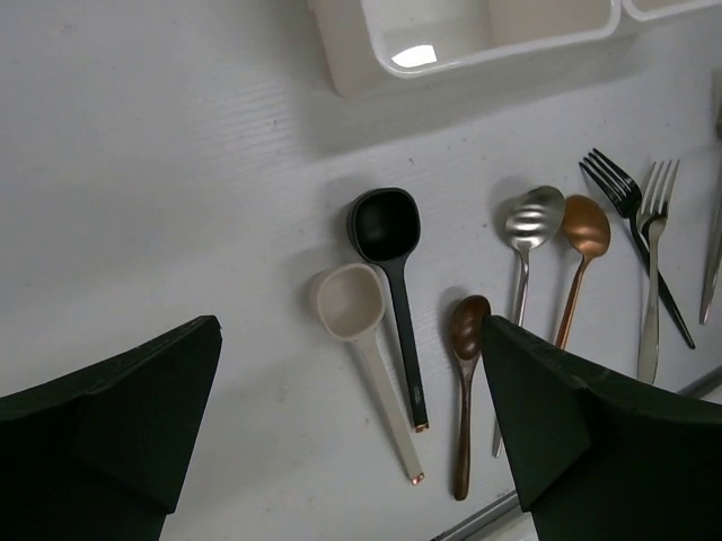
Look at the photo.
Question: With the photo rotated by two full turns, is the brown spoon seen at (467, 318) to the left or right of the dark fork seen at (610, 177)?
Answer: Left

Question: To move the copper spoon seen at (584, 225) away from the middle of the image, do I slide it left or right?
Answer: Right

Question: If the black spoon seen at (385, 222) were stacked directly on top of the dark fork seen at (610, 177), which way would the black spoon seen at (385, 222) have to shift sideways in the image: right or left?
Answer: Right

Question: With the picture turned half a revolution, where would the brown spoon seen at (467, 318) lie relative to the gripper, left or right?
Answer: Left

